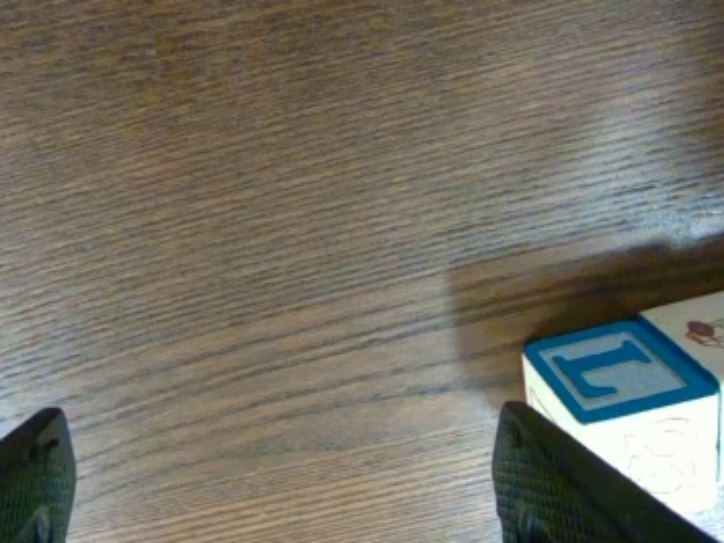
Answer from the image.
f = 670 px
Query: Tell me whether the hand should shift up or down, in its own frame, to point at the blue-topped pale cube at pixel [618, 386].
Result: down
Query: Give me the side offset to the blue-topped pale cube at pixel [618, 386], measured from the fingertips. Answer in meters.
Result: 0.071 right
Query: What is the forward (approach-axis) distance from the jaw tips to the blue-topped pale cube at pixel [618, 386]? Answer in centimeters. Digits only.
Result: 4.0
